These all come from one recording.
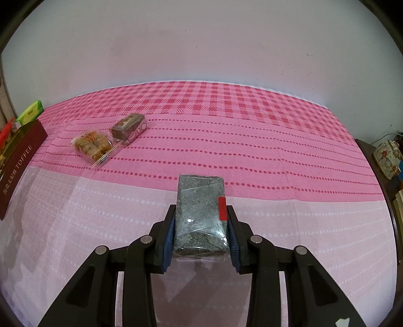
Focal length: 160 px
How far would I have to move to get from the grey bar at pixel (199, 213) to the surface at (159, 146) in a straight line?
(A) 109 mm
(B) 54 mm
A
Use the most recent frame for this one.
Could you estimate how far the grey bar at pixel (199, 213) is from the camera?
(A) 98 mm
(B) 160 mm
A
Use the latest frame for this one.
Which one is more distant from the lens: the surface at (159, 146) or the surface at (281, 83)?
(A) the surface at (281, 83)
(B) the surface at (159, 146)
A
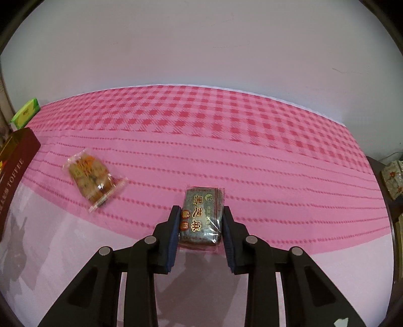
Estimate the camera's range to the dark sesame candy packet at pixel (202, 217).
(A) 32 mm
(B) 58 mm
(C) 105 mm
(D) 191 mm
C
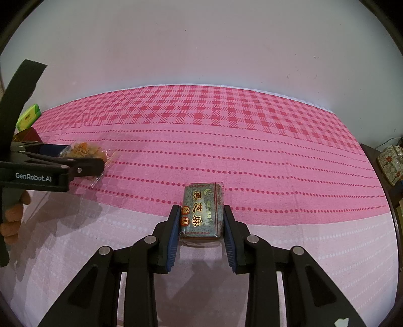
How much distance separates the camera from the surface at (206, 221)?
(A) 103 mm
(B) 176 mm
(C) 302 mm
A
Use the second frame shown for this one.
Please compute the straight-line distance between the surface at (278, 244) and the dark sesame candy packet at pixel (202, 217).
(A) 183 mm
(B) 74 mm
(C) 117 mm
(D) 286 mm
B
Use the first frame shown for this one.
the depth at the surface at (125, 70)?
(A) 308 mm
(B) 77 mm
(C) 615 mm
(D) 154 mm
A
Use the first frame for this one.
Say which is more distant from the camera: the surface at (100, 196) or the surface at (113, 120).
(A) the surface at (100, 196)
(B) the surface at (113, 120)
B
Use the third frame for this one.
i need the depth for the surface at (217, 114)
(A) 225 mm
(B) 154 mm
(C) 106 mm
A
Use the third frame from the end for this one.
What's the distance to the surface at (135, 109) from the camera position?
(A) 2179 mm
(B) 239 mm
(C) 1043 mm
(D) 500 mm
B
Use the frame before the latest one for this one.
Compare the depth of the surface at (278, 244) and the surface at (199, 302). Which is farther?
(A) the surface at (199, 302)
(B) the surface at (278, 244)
B
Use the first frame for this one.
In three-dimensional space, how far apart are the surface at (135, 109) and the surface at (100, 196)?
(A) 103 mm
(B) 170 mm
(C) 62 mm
B
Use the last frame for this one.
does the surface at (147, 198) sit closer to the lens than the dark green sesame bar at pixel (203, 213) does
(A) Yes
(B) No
B
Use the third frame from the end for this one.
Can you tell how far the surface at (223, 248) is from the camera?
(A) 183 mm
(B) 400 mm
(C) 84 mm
C
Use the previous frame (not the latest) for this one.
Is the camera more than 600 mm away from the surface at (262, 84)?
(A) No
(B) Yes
A
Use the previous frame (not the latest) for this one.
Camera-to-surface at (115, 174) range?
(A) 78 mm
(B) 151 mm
B
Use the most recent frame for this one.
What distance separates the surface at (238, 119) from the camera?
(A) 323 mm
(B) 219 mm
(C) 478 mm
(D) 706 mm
B
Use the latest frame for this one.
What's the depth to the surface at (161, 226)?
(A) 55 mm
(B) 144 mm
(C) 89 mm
C
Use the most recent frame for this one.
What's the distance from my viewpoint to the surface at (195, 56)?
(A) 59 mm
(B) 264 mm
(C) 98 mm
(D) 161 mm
B
